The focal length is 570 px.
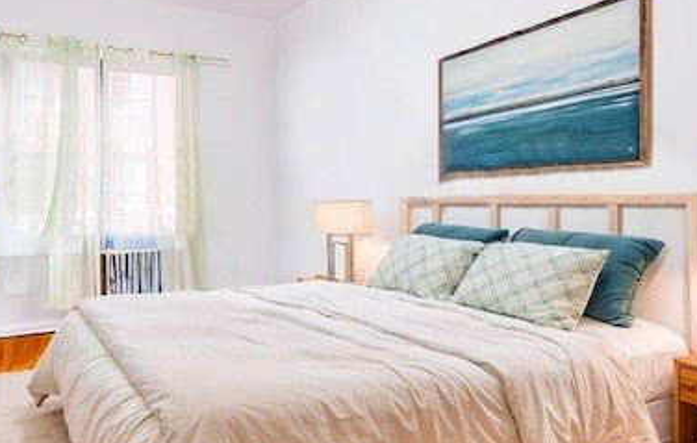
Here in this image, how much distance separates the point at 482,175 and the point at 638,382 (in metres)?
1.42

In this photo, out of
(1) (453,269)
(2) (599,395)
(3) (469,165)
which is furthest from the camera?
(3) (469,165)

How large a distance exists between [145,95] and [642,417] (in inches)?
161

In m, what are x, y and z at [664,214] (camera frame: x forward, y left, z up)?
(2.44, -1.29, 0.04)

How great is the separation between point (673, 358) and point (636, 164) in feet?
2.68

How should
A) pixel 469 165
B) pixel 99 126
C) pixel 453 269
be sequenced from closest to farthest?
1. pixel 453 269
2. pixel 469 165
3. pixel 99 126

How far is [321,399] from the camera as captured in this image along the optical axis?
1464mm

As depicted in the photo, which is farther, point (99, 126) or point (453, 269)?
point (99, 126)

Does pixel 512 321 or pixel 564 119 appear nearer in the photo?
pixel 512 321

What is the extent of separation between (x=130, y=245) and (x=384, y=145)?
7.39ft

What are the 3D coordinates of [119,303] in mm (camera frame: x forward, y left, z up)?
(2559, 1062, -373)

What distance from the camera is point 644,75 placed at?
2.46m

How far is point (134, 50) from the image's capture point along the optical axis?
14.8ft

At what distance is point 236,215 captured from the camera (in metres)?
5.14

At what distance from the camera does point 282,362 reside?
171 cm

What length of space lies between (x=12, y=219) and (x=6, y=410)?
71.6 inches

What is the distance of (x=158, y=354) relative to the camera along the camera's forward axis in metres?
1.75

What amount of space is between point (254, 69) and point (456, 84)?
249 centimetres

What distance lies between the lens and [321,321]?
226 cm

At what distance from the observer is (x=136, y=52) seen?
4.51 meters

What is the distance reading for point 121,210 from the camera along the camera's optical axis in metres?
4.49

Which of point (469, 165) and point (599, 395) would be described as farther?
point (469, 165)

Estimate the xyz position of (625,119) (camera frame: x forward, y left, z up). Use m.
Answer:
(2.54, -1.20, 0.45)
